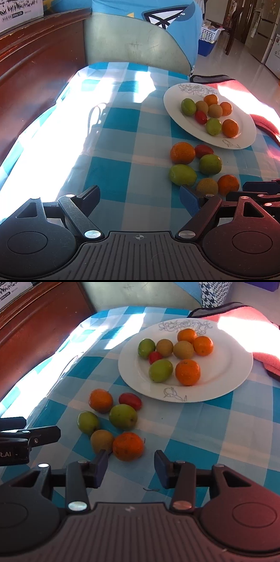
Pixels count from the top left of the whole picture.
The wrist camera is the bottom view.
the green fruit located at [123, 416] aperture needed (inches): 1.3
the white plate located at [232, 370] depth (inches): 7.8
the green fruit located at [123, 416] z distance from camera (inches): 7.7
